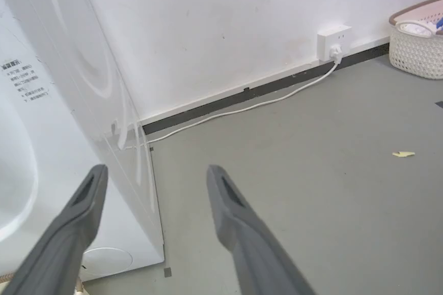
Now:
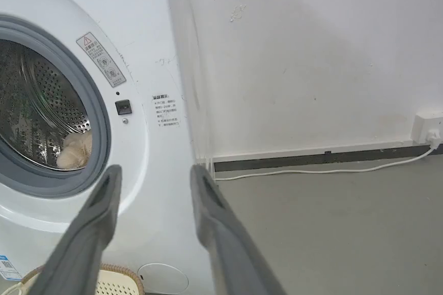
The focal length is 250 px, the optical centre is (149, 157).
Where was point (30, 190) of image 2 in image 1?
out of view
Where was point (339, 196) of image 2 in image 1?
[263, 129]
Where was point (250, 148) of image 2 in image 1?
[175, 102]
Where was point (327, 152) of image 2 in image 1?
[246, 89]
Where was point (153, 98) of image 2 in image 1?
[3, 68]
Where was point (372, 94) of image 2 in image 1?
[275, 21]
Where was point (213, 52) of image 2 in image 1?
[107, 4]
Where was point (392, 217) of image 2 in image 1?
[311, 137]
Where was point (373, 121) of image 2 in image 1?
[281, 49]
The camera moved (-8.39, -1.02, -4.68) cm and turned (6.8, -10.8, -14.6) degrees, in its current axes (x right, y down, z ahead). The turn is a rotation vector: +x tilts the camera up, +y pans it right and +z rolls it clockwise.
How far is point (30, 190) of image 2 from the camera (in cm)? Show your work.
In image 1: out of view, so can't triangulate
Estimated depth ≈ 52.8 cm
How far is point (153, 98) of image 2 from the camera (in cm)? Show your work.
In image 1: (3, 68)
Lens distortion: small
Without the rotation = (3, 68) rotated by (-6.8, 10.8, 14.6) degrees = (84, 81)
Disparity in x = 84 - 153 = -69 px
Pixels from centre = 84 - 149 = -65 px
Depth = (focal length * move right - pixels from centre * move ahead) / disparity = (250 * (-8.39) - (-65) * (-4.68)) / (-69) = (-2097.5 - 304.2) / (-69) = -2401.7 / (-69) = 34.8 cm
